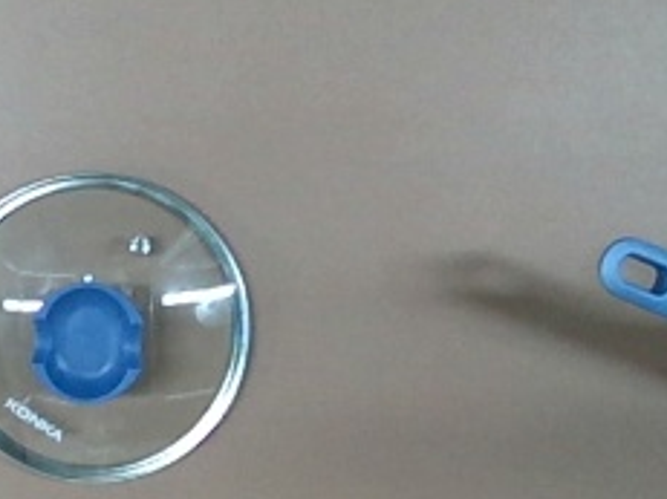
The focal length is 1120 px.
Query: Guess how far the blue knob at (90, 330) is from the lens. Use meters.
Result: Approximately 0.567 m
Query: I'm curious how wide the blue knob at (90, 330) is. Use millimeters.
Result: Approximately 54 mm
